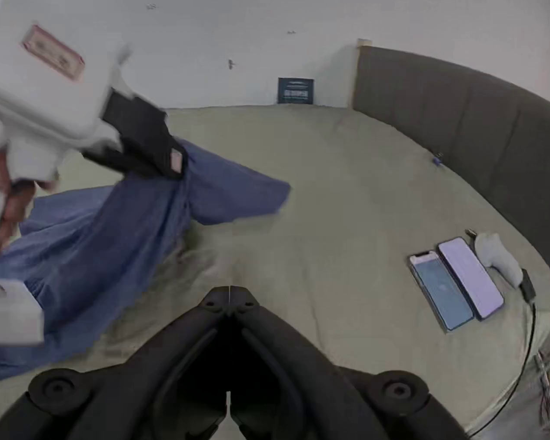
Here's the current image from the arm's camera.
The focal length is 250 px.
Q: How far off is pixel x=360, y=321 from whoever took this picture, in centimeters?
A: 29
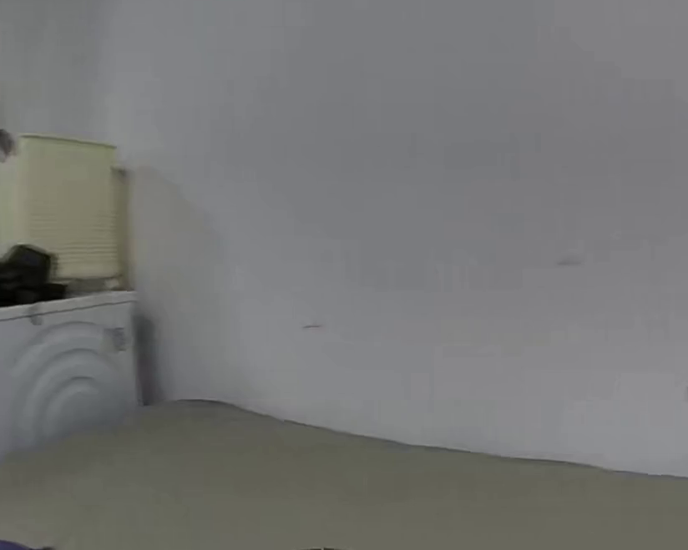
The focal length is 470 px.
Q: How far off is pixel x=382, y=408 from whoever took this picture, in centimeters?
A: 123
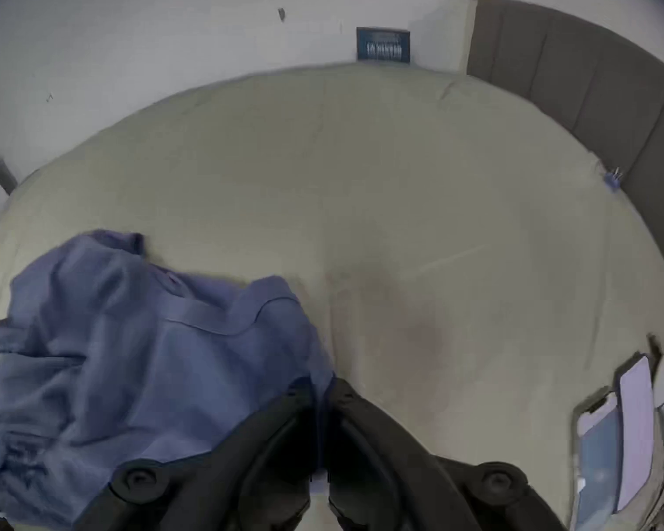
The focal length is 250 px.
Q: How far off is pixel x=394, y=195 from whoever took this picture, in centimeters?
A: 23
